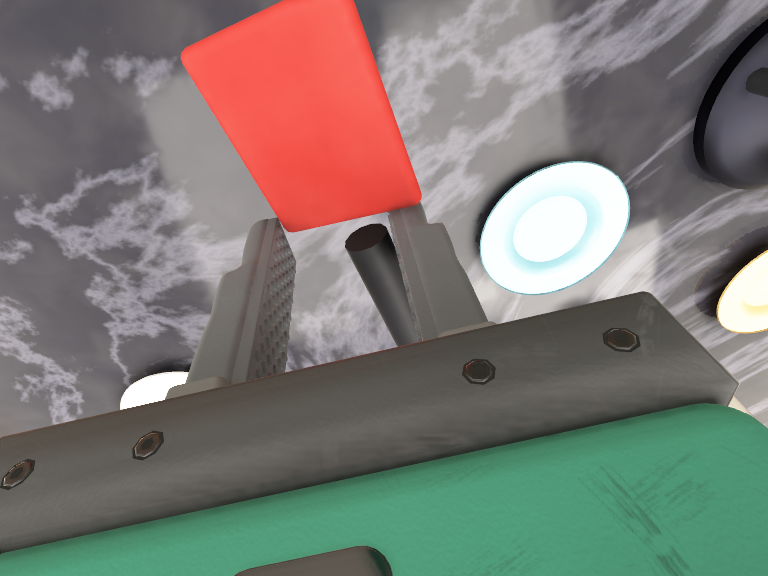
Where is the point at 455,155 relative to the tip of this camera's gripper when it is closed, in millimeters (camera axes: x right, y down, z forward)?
(63, -65, 123)

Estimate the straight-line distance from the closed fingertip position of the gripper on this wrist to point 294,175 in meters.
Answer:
0.029

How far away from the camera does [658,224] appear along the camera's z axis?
0.324 metres

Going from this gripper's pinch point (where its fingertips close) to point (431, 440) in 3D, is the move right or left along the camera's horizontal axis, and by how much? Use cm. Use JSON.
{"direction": "right", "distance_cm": 2.3}

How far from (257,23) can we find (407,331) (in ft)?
0.360

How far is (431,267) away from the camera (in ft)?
0.337

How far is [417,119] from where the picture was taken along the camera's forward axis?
25.7 cm

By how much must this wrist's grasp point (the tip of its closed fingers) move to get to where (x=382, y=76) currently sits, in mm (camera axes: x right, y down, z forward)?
(16, -100, 90)

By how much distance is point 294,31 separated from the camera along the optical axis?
0.099 metres

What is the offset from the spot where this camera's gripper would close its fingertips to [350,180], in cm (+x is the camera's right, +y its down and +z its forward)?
(0.7, -1.0, -2.7)

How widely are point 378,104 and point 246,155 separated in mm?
44

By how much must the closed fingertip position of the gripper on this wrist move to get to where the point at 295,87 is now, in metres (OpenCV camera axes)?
(-0.006, -0.030, -0.042)

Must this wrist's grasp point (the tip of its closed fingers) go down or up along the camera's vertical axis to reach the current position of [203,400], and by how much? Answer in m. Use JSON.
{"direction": "down", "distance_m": 0.040}

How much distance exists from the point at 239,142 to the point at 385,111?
0.148ft

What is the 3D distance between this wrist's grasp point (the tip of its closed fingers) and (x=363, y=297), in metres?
0.188

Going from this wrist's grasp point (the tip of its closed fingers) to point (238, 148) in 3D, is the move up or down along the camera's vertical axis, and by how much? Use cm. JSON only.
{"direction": "up", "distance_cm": 2.0}

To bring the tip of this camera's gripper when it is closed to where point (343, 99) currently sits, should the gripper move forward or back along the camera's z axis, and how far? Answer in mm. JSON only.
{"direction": "back", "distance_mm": 43}

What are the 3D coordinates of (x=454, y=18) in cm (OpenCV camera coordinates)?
(3.8, -14.7, 22.7)

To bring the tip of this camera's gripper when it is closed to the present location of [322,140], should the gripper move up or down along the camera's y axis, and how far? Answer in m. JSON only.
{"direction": "up", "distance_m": 0.020}

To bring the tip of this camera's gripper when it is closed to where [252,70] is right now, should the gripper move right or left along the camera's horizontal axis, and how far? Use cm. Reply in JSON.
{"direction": "left", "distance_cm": 1.7}
